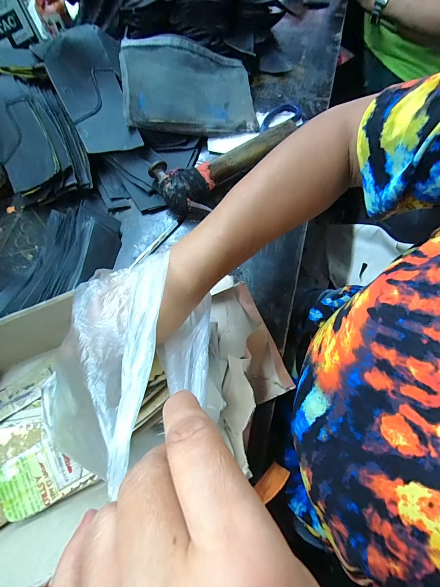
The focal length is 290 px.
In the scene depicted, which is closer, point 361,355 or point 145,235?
point 361,355

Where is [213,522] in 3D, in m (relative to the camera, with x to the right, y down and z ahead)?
(-0.002, 0.061, 0.076)

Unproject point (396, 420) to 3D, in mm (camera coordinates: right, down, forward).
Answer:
(121, 87, 196)

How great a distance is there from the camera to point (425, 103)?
0.204m

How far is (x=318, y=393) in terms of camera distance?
0.937 feet

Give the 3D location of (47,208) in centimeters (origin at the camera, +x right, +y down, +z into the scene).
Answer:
(-25.8, -12.6, 42.7)

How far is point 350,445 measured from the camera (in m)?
0.233

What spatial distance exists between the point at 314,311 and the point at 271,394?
0.141 metres

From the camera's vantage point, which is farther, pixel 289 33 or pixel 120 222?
pixel 289 33

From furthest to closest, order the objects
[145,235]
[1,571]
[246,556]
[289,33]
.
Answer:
[289,33] > [145,235] > [1,571] > [246,556]

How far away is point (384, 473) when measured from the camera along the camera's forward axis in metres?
0.192

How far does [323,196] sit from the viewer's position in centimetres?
27.2

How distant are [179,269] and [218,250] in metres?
0.037

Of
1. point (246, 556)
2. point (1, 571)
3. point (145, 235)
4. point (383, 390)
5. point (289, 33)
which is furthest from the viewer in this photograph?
point (289, 33)

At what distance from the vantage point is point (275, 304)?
0.369 m

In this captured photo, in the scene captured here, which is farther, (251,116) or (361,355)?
(251,116)

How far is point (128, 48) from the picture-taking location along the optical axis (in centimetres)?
40.8

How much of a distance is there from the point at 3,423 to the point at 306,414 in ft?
1.024

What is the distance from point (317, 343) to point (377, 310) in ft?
0.349

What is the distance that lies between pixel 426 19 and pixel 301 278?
30.08 inches

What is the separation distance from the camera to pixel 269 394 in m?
0.322

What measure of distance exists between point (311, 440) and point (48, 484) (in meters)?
0.260

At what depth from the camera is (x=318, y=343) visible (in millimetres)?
306
